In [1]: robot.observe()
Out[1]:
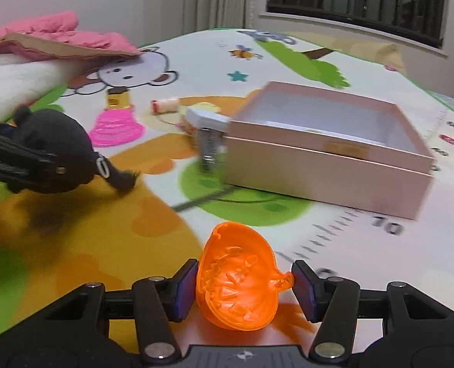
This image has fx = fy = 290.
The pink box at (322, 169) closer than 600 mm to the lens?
Yes
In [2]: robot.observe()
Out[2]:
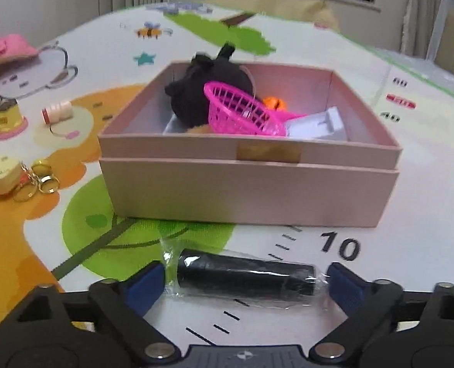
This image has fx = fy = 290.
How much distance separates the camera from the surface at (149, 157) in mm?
About 171 mm
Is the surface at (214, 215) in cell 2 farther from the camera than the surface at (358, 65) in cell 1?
No
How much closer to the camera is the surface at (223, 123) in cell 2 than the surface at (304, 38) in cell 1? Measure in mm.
623 mm
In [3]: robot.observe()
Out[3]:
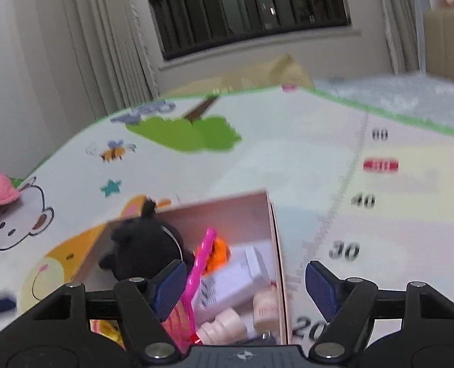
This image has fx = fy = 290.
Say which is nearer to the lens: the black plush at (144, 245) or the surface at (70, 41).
The black plush at (144, 245)
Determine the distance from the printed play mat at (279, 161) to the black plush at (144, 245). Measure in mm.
About 303 mm
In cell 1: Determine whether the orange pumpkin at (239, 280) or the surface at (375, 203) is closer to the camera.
The orange pumpkin at (239, 280)
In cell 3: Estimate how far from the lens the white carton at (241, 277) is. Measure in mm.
About 211 mm
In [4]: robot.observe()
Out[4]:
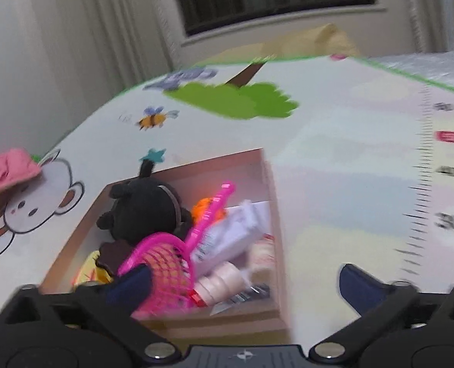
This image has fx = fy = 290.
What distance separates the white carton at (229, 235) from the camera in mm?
About 226 mm
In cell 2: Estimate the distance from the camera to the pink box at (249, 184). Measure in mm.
About 175 mm
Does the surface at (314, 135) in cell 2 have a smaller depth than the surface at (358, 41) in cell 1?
Yes
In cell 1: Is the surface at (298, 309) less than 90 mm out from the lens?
No
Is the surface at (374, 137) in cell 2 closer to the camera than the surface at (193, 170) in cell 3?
Yes
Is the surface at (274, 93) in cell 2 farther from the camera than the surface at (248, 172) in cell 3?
No
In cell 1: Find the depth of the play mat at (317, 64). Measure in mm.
About 701 mm
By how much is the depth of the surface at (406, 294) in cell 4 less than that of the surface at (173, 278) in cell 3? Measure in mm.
35 mm
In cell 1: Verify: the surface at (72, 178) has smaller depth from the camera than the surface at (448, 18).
Yes
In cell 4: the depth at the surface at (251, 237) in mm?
About 222 mm
